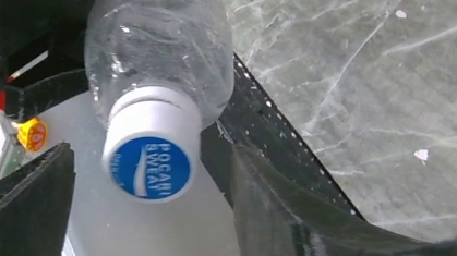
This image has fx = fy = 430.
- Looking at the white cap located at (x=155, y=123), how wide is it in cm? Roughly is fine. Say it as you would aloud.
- three centimetres
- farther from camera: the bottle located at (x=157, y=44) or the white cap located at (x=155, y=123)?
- the bottle
